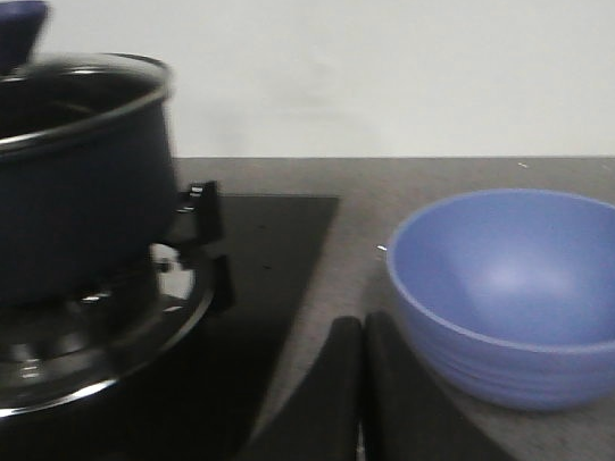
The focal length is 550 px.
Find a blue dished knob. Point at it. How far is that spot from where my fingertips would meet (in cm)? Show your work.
Where the fingertips would meet: at (370, 354), depth ≈ 11.7 cm
Blue dished knob: at (23, 17), depth ≈ 28.5 cm
Forward = object depth − fingertip depth = 28.5 − 11.7 = 16.8 cm
Right of the fingertips ≈ -17.5 cm
Down from the fingertips ≈ -12.7 cm
Distance = √(forward² + right² + down²) = √(16.8² + (-17.5)² + (-12.7)²) = 27.4 cm
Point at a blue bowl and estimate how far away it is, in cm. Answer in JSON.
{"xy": [540, 298], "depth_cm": 34.6}
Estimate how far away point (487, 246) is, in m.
0.350
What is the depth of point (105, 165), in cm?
28.0
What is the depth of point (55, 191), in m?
0.266
